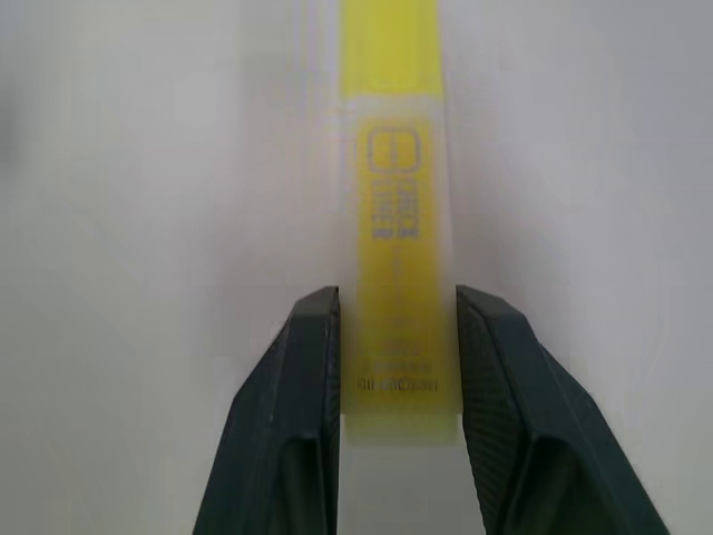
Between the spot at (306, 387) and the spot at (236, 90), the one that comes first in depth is the spot at (306, 387).
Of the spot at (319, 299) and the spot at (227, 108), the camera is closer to the spot at (319, 299).
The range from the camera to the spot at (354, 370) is 83 millimetres.
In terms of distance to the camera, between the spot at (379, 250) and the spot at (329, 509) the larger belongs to the spot at (379, 250).
